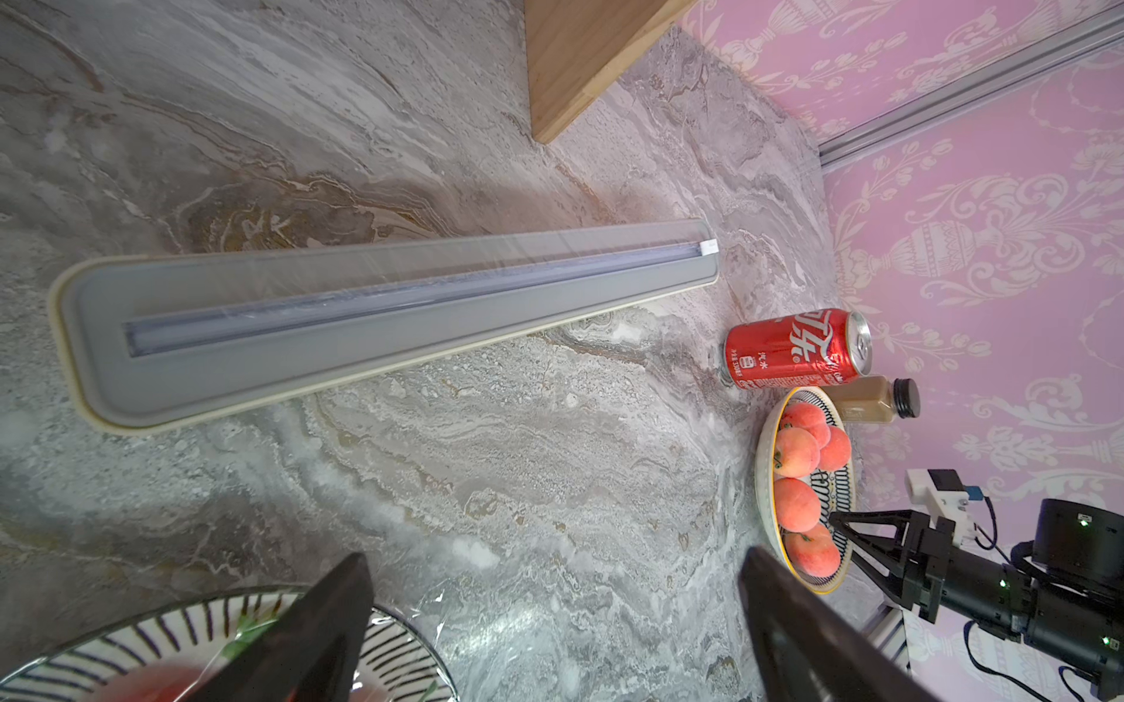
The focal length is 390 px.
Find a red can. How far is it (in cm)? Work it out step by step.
Position in the image: (791, 349)
Opposite edges: (792, 315), (799, 385)
Span in pixels = √((799 − 792)² + (385 − 315)²) = 70 px
Physical span ≈ 6.1 cm
Depth = focal length × physical span / span in pixels = 390 × 6.1 / 70 = 34.0 cm
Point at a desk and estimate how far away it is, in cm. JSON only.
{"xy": [547, 456], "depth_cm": 27.5}
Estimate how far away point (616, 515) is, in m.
0.30
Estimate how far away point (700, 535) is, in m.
0.36
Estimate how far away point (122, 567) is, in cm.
15.5
